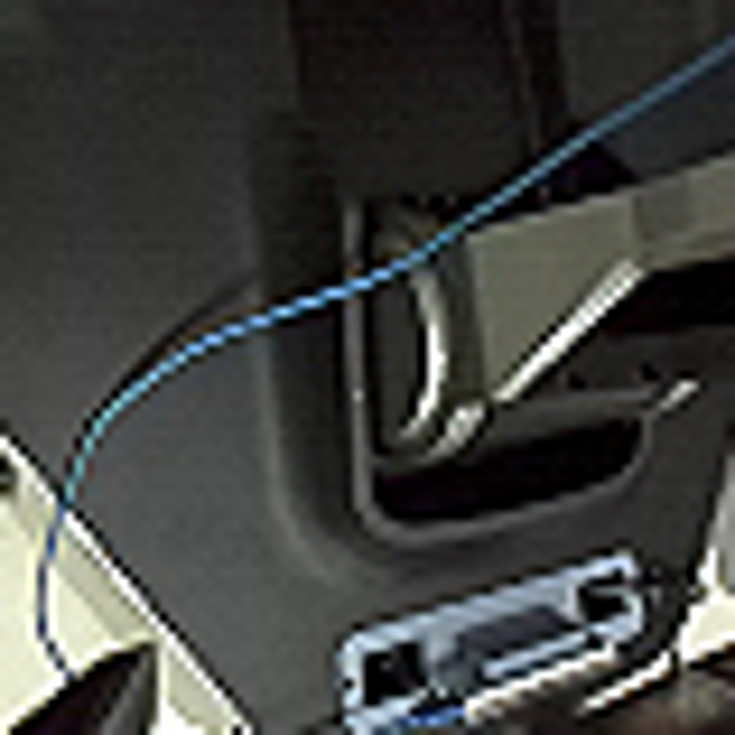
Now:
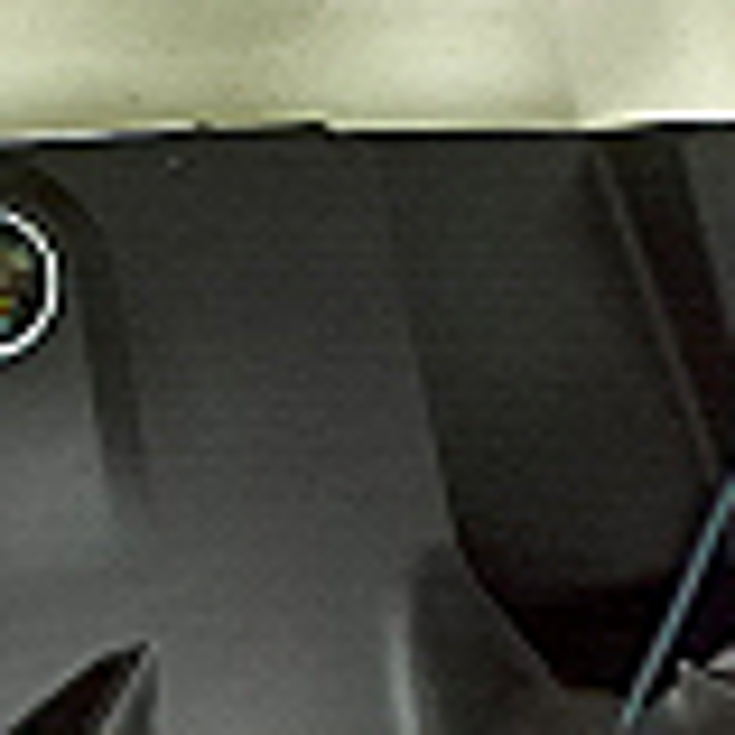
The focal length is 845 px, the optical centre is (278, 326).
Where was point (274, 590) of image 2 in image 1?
[153, 108]
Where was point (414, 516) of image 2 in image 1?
[267, 78]
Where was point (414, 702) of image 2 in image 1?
[253, 205]
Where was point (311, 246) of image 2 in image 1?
out of view
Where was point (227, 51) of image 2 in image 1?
out of view
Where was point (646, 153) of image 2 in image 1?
out of view
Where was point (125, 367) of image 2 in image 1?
out of view
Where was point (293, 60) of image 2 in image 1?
out of view
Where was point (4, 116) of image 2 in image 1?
out of view
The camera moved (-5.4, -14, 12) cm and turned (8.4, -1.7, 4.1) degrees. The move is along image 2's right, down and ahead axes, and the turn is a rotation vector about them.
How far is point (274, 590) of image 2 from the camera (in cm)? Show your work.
In image 1: (153, 108)
Lens distortion: small
Corrected for the turn = (153, 108) rotated by (-8.4, 1.7, -4.1) degrees = (171, 245)
Shift in y = 245 - 590 = -345 px
Pixels from centre = 245 - 326 = -81 px
Depth = (focal length * move down - pixels from centre * move ahead) / shift = (845 * (-14) - (-81) * 12) / (-345) = (-11830 - (-972)) / (-345) = -10858 / (-345) = 31.5 cm
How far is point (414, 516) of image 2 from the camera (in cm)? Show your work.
In image 1: (267, 78)
Lens distortion: small
Corrected for the turn = (267, 78) rotated by (-8.4, 1.7, -4.1) degrees = (279, 208)
Shift in y = 208 - 516 = -308 px
Pixels from centre = 208 - 326 = -118 px
Depth = (focal length * move down - pixels from centre * move ahead) / shift = (845 * (-14) - (-118) * 12) / (-308) = (-11830 - (-1416)) / (-308) = -10414 / (-308) = 33.8 cm
